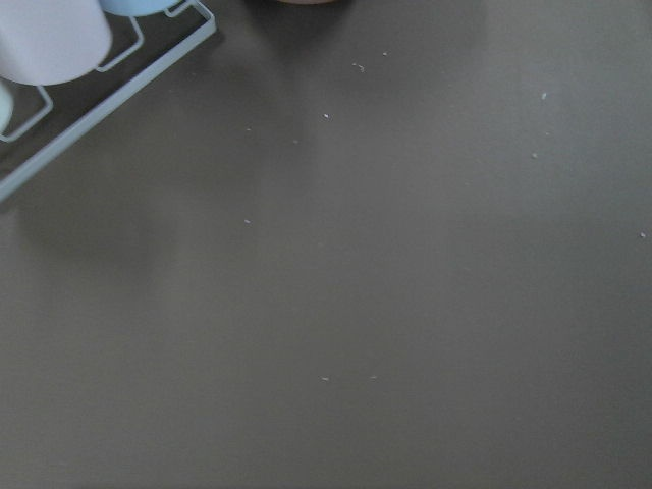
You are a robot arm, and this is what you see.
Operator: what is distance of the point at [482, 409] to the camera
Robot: around 35.7 centimeters
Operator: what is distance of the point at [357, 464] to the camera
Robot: around 33.9 centimeters
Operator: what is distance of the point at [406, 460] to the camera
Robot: around 34.3 centimeters
